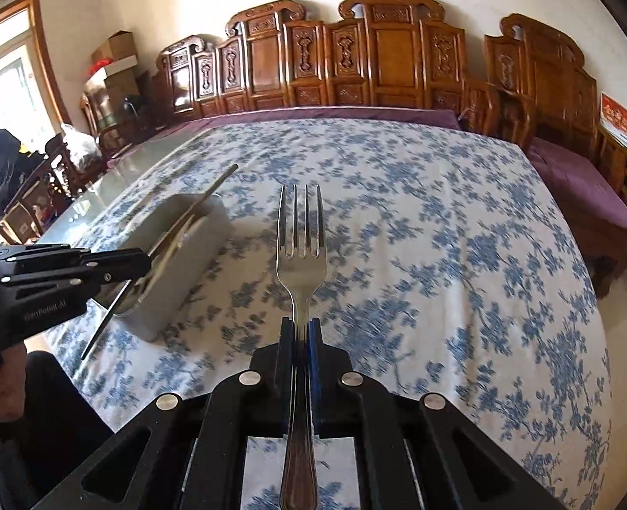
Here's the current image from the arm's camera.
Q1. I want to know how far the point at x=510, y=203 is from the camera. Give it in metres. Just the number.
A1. 0.344

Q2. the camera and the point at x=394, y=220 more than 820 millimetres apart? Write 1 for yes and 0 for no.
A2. 0

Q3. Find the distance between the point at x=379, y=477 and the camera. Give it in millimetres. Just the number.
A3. 41

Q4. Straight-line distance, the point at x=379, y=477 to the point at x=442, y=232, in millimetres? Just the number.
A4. 324

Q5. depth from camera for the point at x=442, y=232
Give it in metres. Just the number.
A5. 0.316

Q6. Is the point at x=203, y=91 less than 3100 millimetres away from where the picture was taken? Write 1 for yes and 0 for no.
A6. 1

